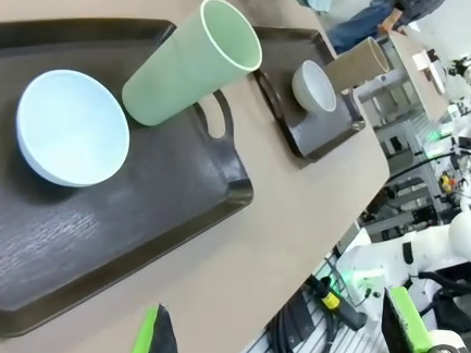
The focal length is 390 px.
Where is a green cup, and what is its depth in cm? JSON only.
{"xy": [211, 51], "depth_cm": 39.3}
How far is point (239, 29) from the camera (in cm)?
44.5
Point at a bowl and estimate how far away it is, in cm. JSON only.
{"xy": [73, 134], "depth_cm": 36.7}
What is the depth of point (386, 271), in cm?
104.4
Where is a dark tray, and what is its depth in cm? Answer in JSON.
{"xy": [35, 245], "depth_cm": 32.6}
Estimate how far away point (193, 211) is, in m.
0.523
